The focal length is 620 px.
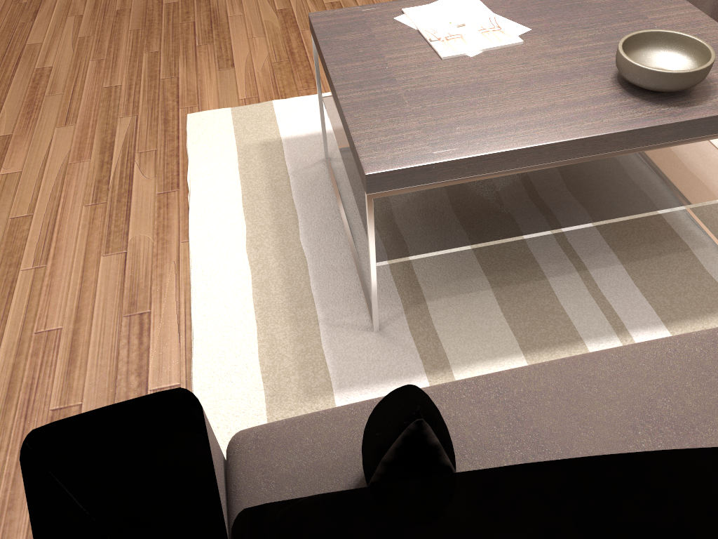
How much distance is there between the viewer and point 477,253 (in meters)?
1.95

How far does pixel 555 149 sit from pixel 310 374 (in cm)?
84

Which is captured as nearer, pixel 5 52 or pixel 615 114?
pixel 615 114

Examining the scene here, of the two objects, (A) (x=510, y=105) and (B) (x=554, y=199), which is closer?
(A) (x=510, y=105)

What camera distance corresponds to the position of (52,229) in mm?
2150

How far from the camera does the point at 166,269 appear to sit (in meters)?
1.98

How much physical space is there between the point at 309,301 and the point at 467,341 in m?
0.48

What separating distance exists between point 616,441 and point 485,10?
1422mm

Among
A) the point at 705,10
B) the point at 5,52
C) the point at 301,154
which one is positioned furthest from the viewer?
the point at 5,52

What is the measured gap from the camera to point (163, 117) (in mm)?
2616

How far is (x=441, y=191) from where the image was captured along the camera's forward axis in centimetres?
175

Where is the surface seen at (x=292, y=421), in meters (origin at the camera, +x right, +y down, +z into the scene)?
(-0.10, 0.23, 0.96)

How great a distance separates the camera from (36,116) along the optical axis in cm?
268

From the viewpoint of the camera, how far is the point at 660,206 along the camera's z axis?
1.66 m

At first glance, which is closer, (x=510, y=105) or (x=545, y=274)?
(x=510, y=105)

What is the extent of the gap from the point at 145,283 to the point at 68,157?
2.77ft

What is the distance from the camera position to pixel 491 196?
5.67ft

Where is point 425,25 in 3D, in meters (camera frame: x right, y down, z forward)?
(0.20, -0.71, 1.82)

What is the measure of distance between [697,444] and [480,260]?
1.09 meters

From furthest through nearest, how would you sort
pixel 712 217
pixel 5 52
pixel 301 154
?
pixel 5 52
pixel 301 154
pixel 712 217

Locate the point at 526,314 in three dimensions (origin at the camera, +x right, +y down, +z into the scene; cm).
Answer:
(48, 13, 177)

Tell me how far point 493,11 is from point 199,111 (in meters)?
1.31

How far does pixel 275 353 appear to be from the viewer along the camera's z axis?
171 cm
